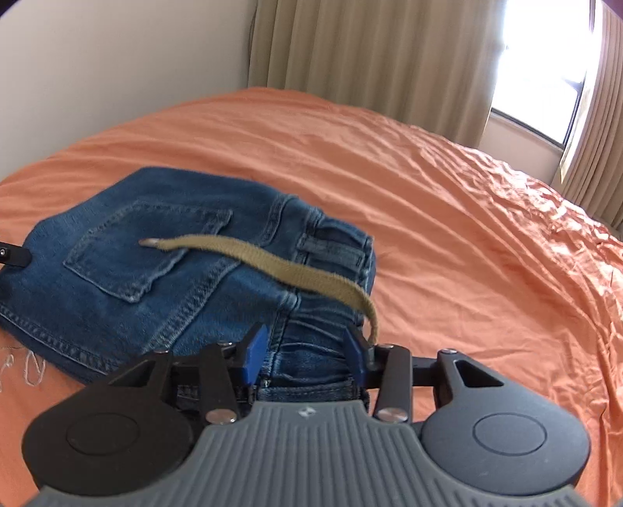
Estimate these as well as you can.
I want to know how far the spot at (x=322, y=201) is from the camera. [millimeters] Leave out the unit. 330
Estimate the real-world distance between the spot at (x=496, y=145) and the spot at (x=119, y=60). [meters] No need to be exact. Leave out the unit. 1.76
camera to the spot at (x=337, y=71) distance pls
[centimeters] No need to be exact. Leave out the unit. 125
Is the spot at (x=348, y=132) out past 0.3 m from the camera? Yes.
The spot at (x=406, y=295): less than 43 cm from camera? Yes.
